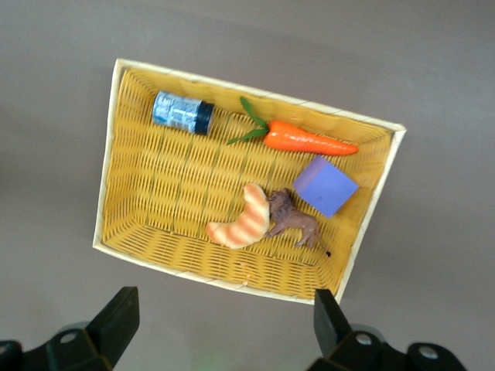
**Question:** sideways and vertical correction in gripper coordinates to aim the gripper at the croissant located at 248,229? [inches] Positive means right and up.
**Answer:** 0.5, -1.6

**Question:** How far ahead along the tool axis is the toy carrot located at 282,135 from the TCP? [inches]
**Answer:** 10.8

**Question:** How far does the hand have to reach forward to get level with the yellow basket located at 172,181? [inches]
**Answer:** 12.8

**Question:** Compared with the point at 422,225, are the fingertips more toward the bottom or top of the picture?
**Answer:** bottom

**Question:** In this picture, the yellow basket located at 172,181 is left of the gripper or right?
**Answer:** left

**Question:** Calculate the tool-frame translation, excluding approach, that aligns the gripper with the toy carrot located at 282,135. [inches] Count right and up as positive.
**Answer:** 2.4, 4.0

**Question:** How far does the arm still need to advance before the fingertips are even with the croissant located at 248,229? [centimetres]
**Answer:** 29.3

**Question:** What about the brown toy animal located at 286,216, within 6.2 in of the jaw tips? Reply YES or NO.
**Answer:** NO

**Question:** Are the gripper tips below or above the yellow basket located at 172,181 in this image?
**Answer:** below

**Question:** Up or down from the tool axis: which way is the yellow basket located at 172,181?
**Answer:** up

